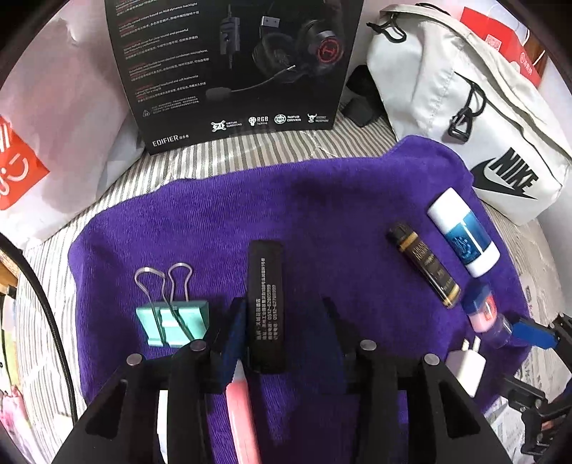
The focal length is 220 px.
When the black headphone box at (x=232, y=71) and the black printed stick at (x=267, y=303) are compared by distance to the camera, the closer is the black printed stick.
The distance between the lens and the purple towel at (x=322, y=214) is 6.2 inches.
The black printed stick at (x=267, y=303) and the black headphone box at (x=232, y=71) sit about 7.3 inches from each other.
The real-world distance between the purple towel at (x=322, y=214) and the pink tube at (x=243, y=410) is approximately 5.4 inches.
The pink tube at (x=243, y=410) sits 3.4 inches from the camera.
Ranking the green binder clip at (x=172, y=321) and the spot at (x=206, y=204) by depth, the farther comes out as the spot at (x=206, y=204).
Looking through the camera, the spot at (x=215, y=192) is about 5.1 inches away.
